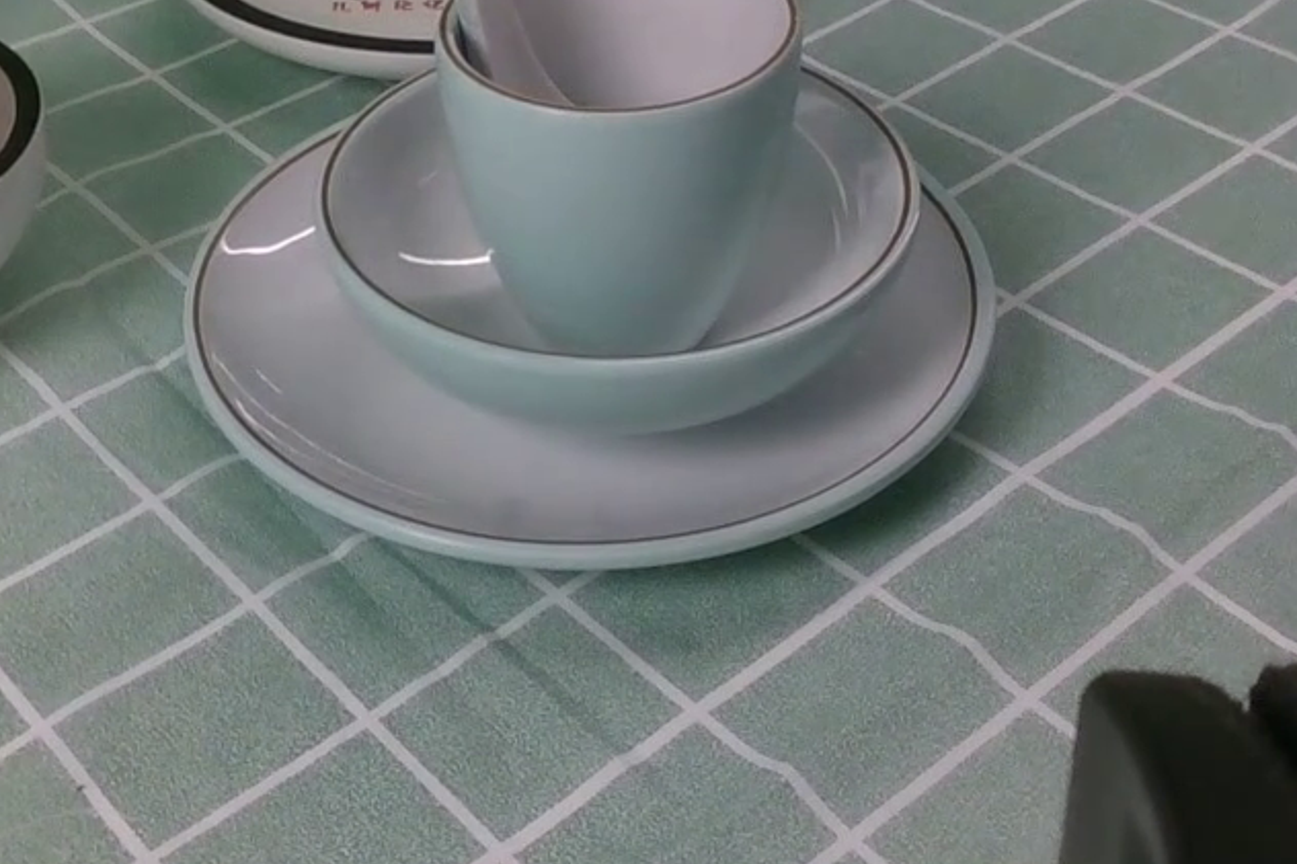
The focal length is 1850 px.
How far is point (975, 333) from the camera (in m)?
0.401
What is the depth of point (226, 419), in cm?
38.9
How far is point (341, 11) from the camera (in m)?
0.553
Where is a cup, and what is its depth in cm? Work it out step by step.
Pixel: (616, 179)
Edge pixels: (452, 145), (787, 145)
Span in the image = 787 - 452 = 335 px
True span ~ 6.7 cm
Depth = focal length * true span / span in the image = 1850 * 6.7 / 335 = 37.0 cm
